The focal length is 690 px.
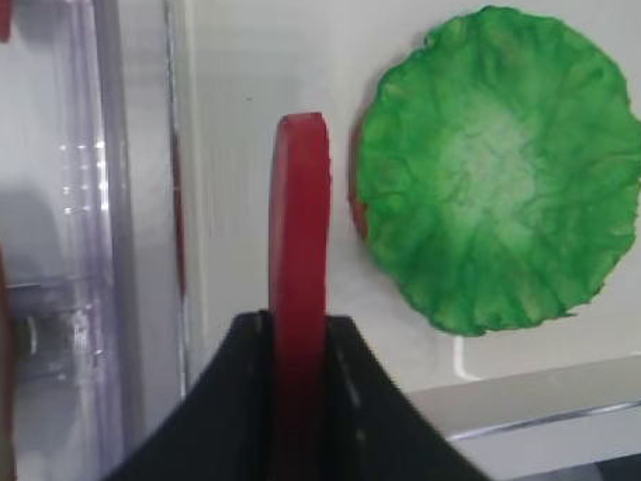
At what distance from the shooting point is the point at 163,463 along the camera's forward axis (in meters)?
0.07

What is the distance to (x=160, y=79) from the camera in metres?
0.23

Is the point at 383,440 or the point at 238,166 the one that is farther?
the point at 238,166

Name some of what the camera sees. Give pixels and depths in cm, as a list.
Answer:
- red tomato slice [300, 217]: 10.7 cm

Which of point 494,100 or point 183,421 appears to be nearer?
point 183,421

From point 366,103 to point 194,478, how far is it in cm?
20.8

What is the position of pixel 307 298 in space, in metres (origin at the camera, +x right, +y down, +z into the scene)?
(-0.002, 0.009, 0.104)

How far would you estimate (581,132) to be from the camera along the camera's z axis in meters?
0.27

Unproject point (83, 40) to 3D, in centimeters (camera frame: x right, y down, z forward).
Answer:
(-8.0, -6.8, 22.6)

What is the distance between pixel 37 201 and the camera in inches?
9.16

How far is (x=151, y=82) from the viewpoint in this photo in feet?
0.77

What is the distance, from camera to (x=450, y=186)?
25.5 cm

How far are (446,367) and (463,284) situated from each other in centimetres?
4.7

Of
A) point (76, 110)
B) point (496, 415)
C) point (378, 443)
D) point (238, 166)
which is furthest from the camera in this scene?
point (496, 415)

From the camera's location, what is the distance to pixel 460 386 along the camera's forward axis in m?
0.29

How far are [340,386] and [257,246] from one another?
0.547ft

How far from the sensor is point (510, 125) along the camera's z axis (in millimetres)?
259
